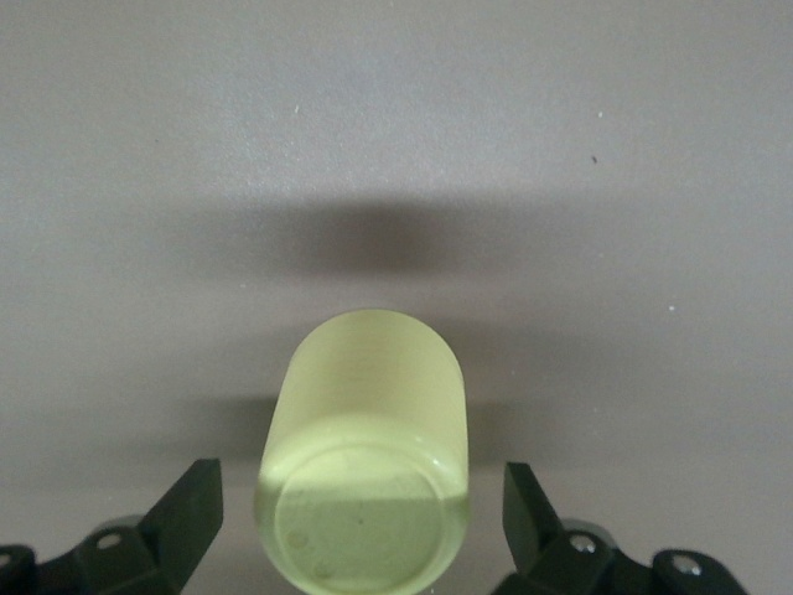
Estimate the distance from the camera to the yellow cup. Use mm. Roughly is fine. approx. 120mm
